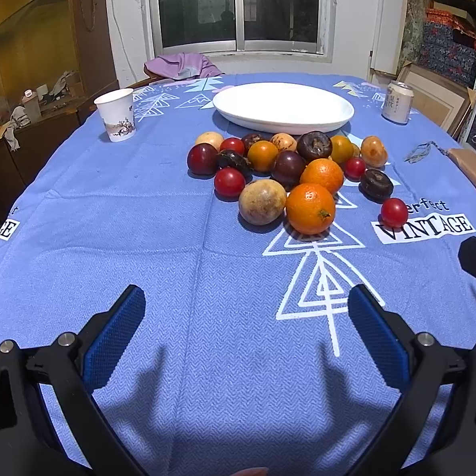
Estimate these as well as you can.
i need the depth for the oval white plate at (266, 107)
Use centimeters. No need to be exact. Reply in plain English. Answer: The camera sees the oval white plate at (266, 107) at a depth of 45 centimeters.
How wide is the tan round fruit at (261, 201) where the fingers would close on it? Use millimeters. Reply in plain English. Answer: Side to side, the width of the tan round fruit at (261, 201) is about 41 millimeters.
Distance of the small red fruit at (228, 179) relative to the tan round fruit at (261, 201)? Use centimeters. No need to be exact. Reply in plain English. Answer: The distance of the tan round fruit at (261, 201) from the small red fruit at (228, 179) is about 6 centimeters.
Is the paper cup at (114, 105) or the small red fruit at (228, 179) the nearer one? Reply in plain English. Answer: Looking at the paper cup at (114, 105) and the small red fruit at (228, 179), the camera sits closer to the small red fruit.
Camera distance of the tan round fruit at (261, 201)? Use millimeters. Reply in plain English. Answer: Seen from the camera, the tan round fruit at (261, 201) lies at a depth of 213 millimeters.
